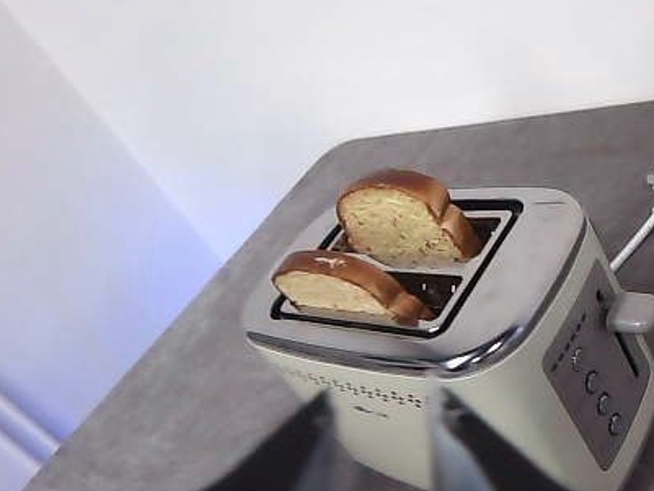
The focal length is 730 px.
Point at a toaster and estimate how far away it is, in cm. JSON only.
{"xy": [534, 331], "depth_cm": 39.6}
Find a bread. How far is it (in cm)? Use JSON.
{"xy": [397, 214], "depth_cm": 49.0}
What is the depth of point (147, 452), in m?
0.804
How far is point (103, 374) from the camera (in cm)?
156.9
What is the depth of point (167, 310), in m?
1.652
